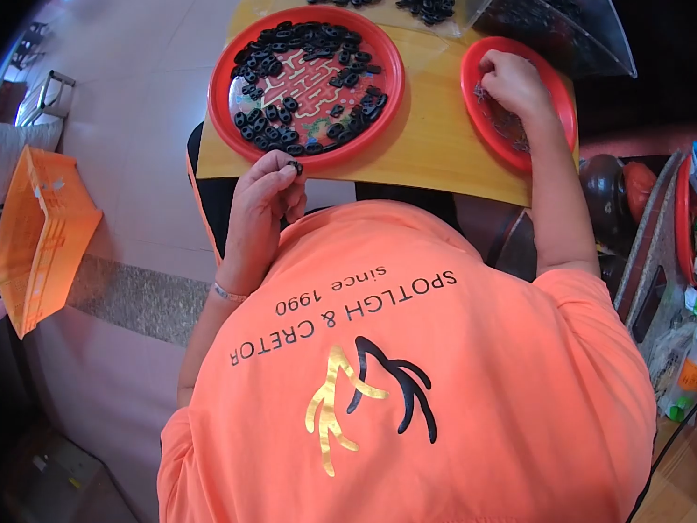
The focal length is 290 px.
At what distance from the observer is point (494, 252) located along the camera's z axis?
37.04 inches

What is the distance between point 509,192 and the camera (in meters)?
0.364

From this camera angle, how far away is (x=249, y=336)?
0.626 ft

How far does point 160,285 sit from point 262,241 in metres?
0.866

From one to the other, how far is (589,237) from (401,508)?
345 millimetres

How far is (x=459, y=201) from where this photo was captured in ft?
2.884

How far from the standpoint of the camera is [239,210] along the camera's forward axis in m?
0.249

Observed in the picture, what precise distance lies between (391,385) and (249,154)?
0.961ft

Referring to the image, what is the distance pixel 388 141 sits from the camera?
0.344 metres

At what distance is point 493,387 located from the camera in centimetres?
13.4

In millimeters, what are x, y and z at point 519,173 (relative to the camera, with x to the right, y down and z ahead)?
(245, -135, 353)

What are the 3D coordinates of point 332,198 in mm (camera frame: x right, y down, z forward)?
(-40, -153, 691)

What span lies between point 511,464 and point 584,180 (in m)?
0.941

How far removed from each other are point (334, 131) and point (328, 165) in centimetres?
4.4

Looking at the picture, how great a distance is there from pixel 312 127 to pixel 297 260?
7.19 inches

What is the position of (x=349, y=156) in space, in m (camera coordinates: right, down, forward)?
(-0.001, -0.131, 0.342)

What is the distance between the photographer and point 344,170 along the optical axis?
13.82 inches

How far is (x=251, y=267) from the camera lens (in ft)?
0.893
